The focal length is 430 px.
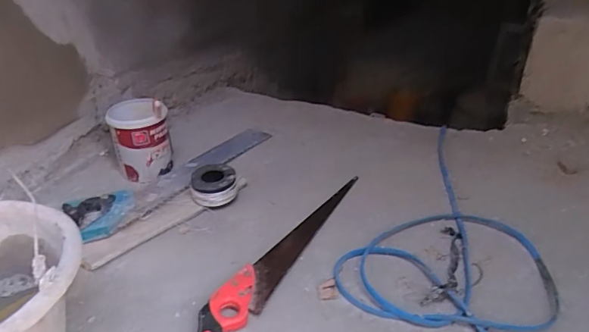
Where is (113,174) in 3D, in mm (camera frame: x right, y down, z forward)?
(-374, 18, 894)

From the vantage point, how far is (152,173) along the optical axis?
33.57 inches

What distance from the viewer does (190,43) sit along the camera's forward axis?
1107mm

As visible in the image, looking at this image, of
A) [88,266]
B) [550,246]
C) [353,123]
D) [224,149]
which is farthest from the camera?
[353,123]

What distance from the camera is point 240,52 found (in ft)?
4.47

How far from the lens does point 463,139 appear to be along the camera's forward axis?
1.04m

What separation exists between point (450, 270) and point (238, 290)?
0.33m

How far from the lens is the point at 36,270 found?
42.3 cm

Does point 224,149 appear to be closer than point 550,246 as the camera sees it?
No

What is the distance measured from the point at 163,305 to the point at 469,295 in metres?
0.43

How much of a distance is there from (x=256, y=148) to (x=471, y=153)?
49.0 cm

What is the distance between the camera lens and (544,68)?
103.6 centimetres

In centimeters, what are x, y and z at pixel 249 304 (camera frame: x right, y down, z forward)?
(-6.1, 18.7, 58.6)

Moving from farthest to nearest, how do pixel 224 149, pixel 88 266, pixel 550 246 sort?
1. pixel 224 149
2. pixel 550 246
3. pixel 88 266

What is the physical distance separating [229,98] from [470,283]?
0.83m

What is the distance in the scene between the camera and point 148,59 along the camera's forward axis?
3.391 ft

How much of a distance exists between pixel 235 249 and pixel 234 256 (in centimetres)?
1.8

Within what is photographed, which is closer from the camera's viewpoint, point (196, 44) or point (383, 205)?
point (383, 205)

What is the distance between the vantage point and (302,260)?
0.67 meters

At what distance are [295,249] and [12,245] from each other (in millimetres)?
388

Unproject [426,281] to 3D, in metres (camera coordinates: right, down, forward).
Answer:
(0.195, 0.170, 0.639)

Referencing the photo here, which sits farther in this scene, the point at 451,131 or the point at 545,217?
the point at 451,131

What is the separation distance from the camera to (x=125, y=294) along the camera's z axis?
0.62 m
